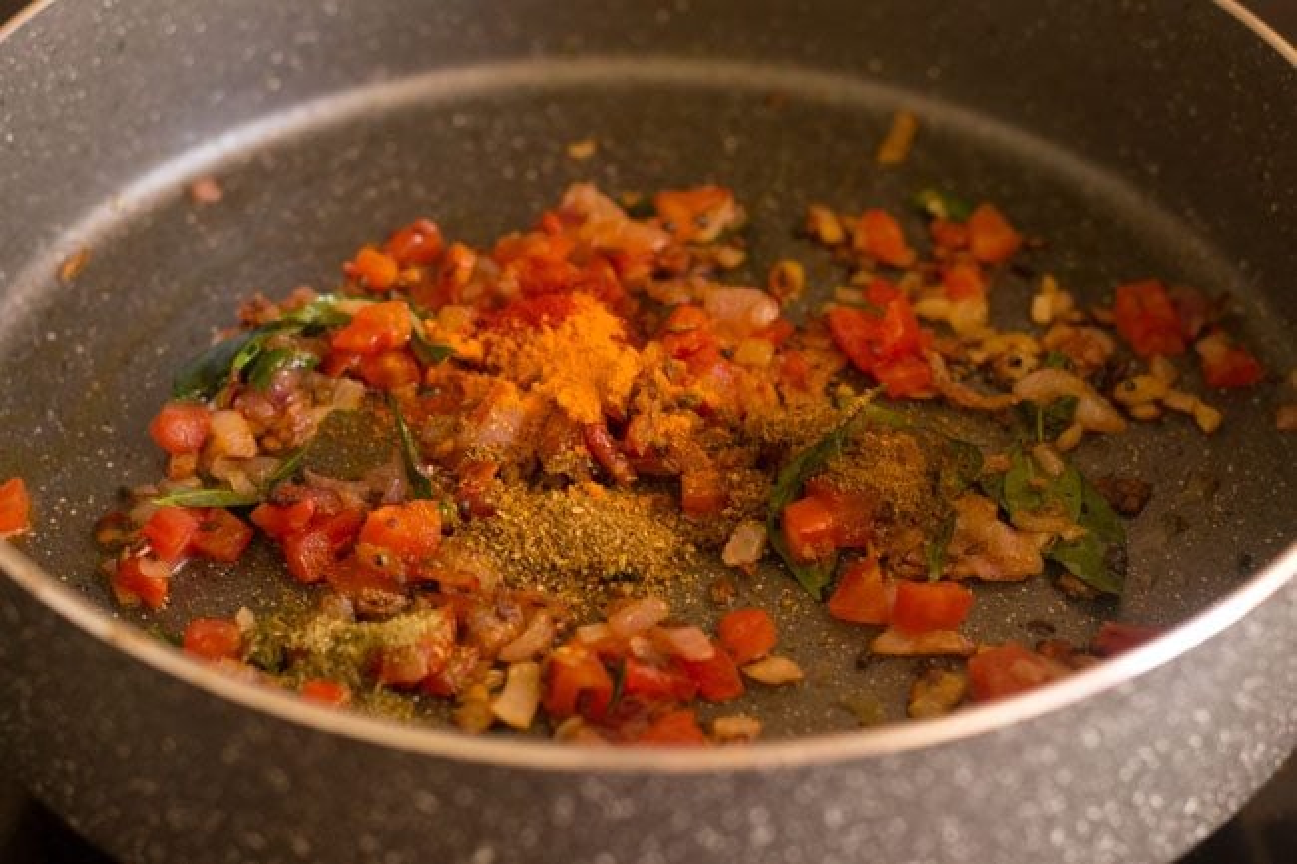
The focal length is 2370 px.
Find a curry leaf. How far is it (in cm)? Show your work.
Location: (250, 348)
Opposite edges: (172, 390), (338, 300)
Span in the image = √((338 − 172)² + (390 − 300)²) = 189 px
True span ≈ 3.4 cm
Distance = focal length × true span / span in the image = 2370 × 3.4 / 189 = 42.6 cm
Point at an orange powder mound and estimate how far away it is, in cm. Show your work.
Location: (571, 360)
Opposite edges: (485, 346), (639, 372)
Span in the image = √((639 − 485)² + (372 − 346)²) = 156 px
True span ≈ 2.7 cm
Distance = focal length × true span / span in the image = 2370 × 2.7 / 156 = 41.0 cm
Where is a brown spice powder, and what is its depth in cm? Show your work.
Location: (581, 539)
Opposite edges: (461, 533), (695, 547)
Span in the image = √((695 − 461)² + (547 − 533)²) = 234 px
True span ≈ 3.9 cm
Distance = focal length × true span / span in the image = 2370 × 3.9 / 234 = 39.5 cm
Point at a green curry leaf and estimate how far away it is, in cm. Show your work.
Location: (410, 455)
Opposite edges: (390, 394), (426, 497)
Span in the image = √((426 − 390)² + (497 − 394)²) = 109 px
True span ≈ 1.9 cm
Distance = focal length × true span / span in the image = 2370 × 1.9 / 109 = 41.3 cm
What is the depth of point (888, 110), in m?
0.488
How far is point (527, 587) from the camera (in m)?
0.395
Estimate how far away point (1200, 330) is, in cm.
44.5
